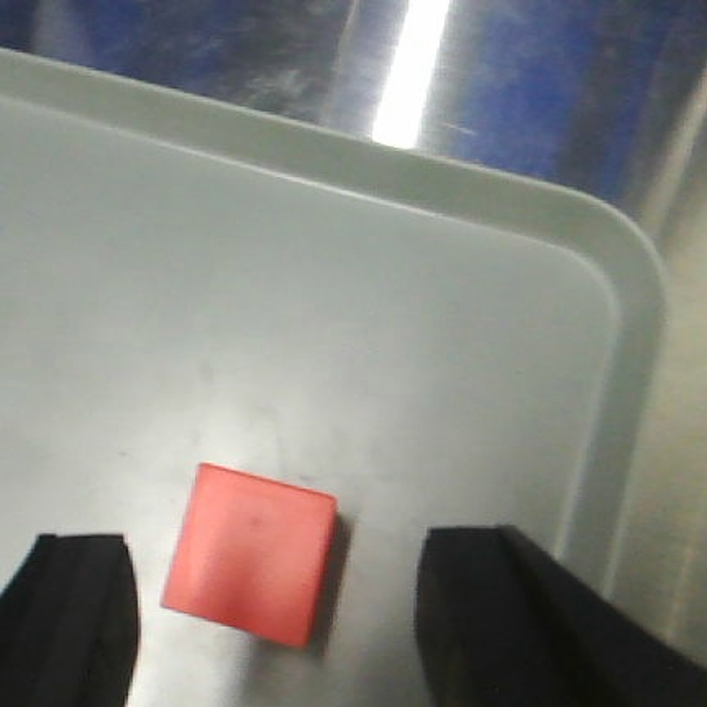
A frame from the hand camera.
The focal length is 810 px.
**Question:** Give a pixel on the red block, and its distance along the optical axis in inches.
**Answer:** 250,553, 7.6 in

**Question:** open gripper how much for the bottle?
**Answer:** No bottle in view, so I can't say.

